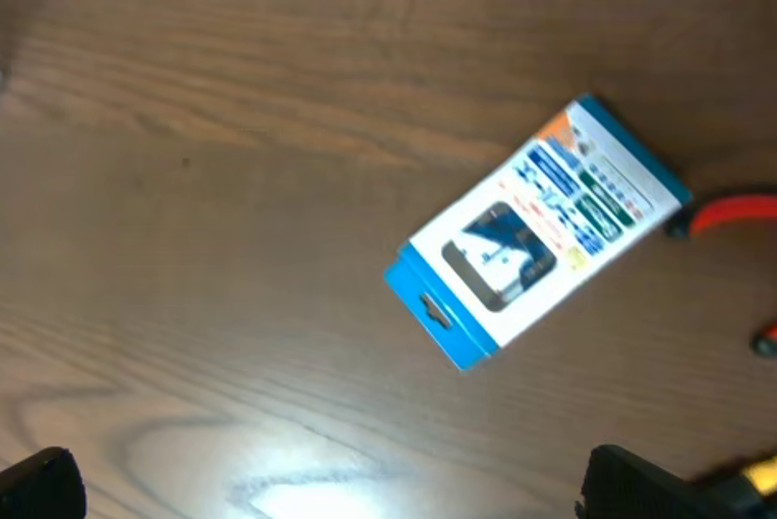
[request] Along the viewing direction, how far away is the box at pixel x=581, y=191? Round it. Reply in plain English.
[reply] The box at pixel x=581, y=191 sits about 28 centimetres away.
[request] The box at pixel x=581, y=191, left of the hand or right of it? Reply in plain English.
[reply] For the box at pixel x=581, y=191, it's right.
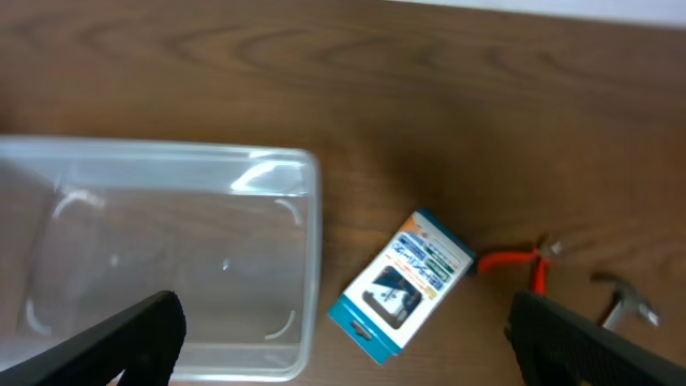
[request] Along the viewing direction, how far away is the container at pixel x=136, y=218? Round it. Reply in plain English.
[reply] The container sits about 38 centimetres away.
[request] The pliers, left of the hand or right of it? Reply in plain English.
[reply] For the pliers, it's right.
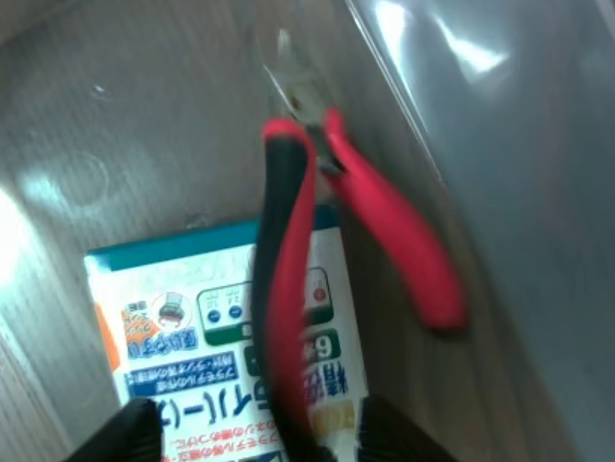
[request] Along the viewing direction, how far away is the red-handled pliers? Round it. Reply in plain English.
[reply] The red-handled pliers sit about 15 centimetres away.
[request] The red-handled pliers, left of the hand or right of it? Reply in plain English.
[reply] For the red-handled pliers, it's right.
